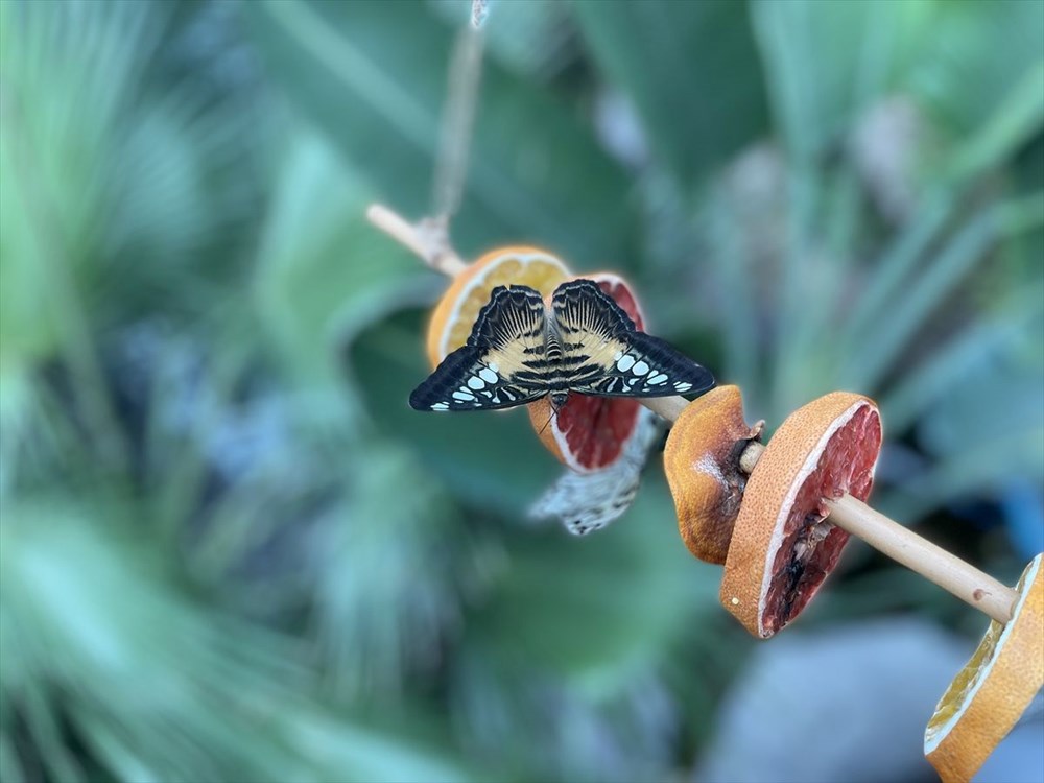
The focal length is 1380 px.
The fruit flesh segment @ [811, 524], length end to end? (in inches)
2.5

